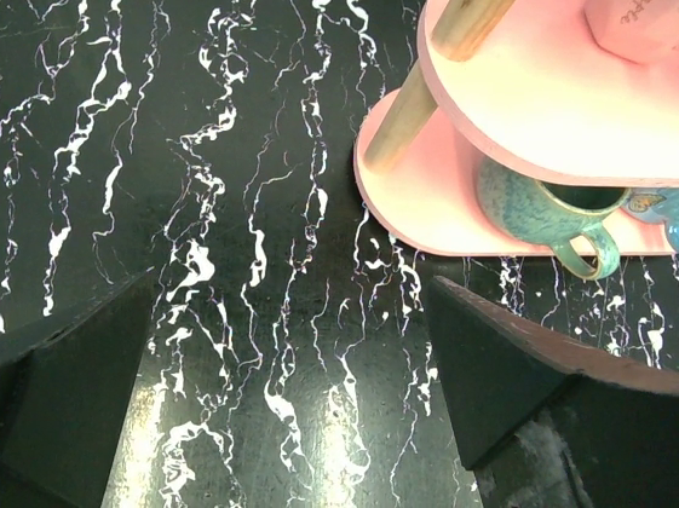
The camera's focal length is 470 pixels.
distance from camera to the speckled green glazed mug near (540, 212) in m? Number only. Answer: 0.368
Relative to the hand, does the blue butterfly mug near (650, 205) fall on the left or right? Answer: right
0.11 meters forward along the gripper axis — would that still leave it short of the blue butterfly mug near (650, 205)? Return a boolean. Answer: true
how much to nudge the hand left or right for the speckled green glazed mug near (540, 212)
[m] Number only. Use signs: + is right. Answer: +0.195
